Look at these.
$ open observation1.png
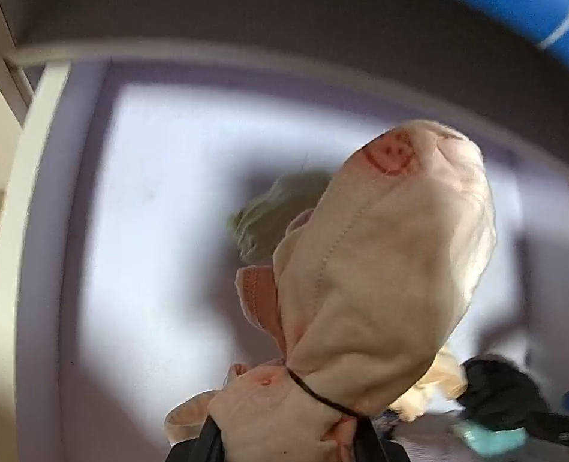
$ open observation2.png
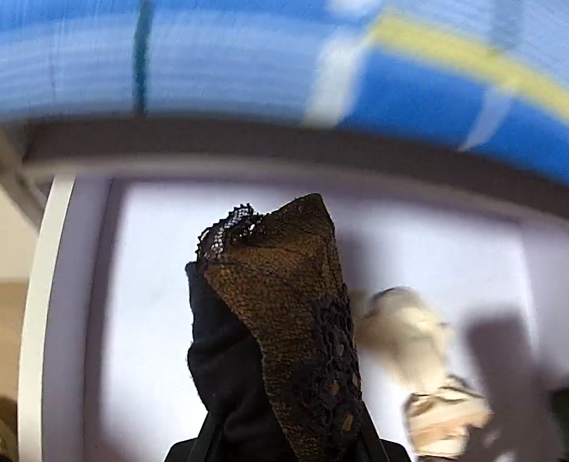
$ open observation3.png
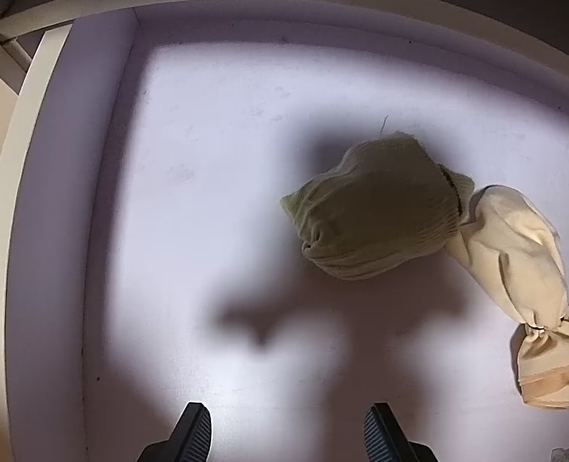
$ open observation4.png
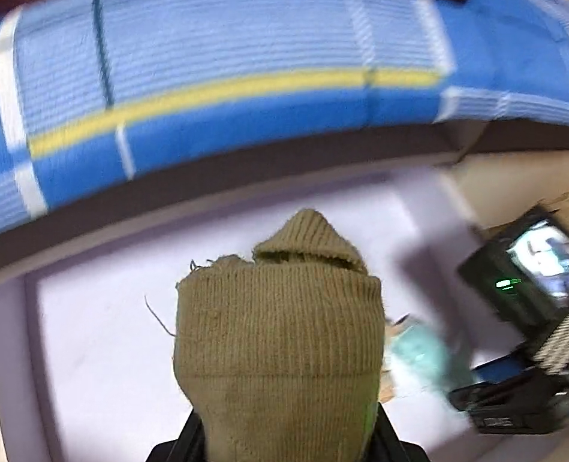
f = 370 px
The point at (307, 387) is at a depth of 7.6 cm.
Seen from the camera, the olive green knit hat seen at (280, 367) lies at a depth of 7.7 cm.
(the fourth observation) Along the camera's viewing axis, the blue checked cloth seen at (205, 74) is 11.7 cm out.
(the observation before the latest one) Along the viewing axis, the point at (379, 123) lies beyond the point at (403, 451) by 14.6 cm.
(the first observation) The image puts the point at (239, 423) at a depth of 8.8 cm.
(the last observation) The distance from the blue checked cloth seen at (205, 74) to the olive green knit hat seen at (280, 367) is 9.7 cm.
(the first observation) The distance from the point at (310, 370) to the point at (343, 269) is 2.8 cm.
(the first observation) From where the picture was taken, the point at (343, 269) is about 9.1 cm away.
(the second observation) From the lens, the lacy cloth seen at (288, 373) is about 8.5 cm away.
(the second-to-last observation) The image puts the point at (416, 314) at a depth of 20.0 cm.
